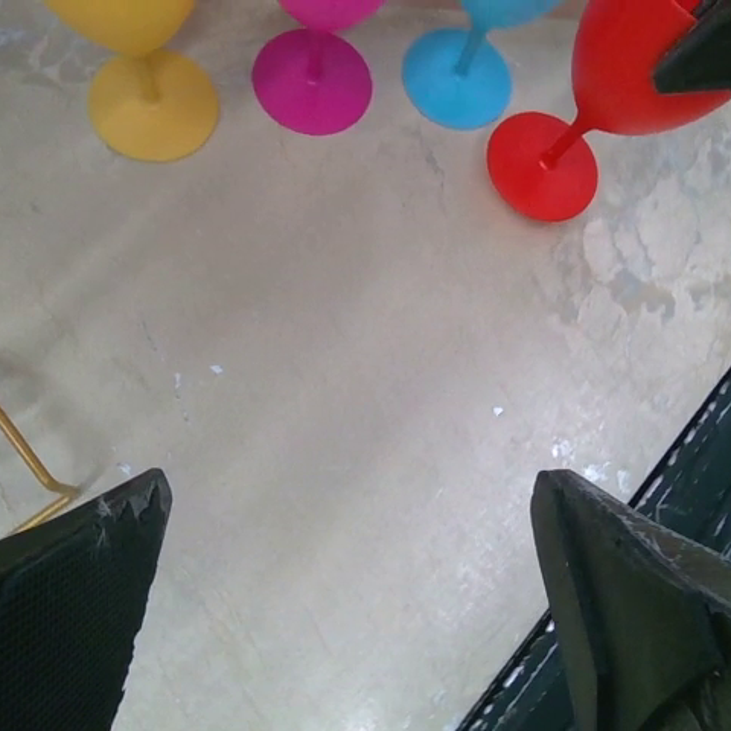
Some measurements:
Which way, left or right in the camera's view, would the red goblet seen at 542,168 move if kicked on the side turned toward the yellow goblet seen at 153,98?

right

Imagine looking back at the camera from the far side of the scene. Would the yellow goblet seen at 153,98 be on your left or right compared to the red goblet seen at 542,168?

right

